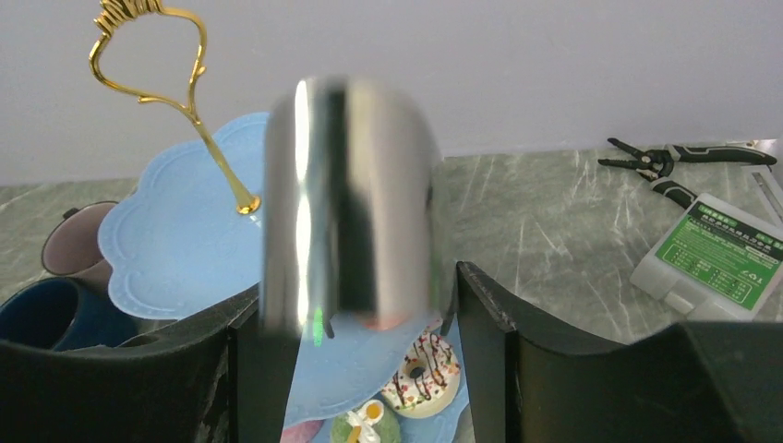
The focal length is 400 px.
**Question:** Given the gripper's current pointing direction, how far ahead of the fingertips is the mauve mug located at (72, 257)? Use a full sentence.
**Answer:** In the gripper's forward direction, the gap from the tips to the mauve mug located at (72, 257) measures 6.1 inches.

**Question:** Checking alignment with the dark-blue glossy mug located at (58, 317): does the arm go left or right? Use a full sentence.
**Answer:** The dark-blue glossy mug located at (58, 317) is positioned to the gripper's left.

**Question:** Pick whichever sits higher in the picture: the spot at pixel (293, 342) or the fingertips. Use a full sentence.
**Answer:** The fingertips are higher in the picture.

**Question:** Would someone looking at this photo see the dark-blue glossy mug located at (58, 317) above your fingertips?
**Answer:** No.

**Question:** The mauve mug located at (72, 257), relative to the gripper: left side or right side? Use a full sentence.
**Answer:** To bring the tool in line with the mauve mug located at (72, 257), nudge it left.

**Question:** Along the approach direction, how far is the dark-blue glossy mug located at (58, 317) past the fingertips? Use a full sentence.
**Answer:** The along-axis distance from the fingertips to the dark-blue glossy mug located at (58, 317) works out to 3.9 inches.

